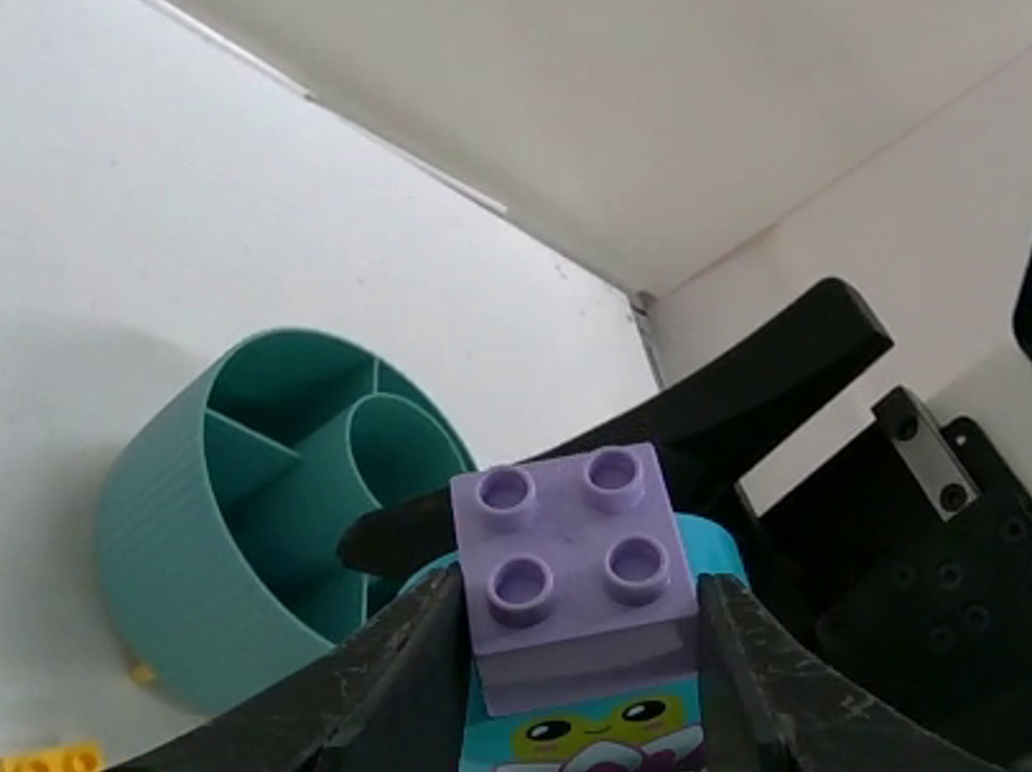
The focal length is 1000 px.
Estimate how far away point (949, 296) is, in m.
0.863
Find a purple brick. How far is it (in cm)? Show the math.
Location: (579, 587)
Endpoints: (557, 459), (596, 696)
Apparent size = sqrt((596 - 557)**2 + (696 - 459)**2) = 240 px
Real size ~ 3.5 cm
Distance from the camera = focal length * real size / apparent size = 1000 * 3.5 / 240 = 14.6 cm
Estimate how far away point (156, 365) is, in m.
0.461
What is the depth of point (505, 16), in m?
0.691
